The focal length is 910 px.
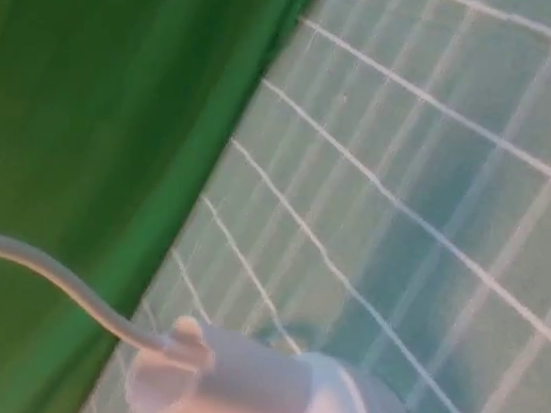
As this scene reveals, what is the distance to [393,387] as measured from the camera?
15.71 inches

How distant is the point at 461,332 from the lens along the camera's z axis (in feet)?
1.237

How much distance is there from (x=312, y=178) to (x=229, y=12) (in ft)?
0.520

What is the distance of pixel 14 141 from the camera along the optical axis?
630 millimetres

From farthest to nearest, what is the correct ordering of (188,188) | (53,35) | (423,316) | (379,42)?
1. (188,188)
2. (53,35)
3. (379,42)
4. (423,316)

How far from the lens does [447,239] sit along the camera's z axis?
0.406 meters

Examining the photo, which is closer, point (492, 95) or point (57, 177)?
point (492, 95)

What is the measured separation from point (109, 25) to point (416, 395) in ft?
1.153

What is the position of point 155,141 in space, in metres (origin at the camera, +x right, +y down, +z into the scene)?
(-0.086, -0.047, 0.653)

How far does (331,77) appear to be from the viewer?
0.562 m

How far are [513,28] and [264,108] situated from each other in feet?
0.770

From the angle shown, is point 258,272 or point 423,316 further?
point 258,272

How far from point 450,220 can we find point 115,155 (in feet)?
1.010

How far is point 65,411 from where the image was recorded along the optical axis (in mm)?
707

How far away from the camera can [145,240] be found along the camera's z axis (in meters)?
0.672

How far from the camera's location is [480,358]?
0.362 meters

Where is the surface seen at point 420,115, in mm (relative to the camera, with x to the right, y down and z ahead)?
(72, -45, 463)

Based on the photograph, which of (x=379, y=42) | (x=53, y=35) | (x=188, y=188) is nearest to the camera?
(x=379, y=42)

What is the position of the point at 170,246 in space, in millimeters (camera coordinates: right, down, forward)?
(-79, 30, 680)

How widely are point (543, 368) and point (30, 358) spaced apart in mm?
467

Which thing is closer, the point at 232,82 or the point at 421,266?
the point at 421,266

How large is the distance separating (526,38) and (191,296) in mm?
299

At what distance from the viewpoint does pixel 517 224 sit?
1.225 feet
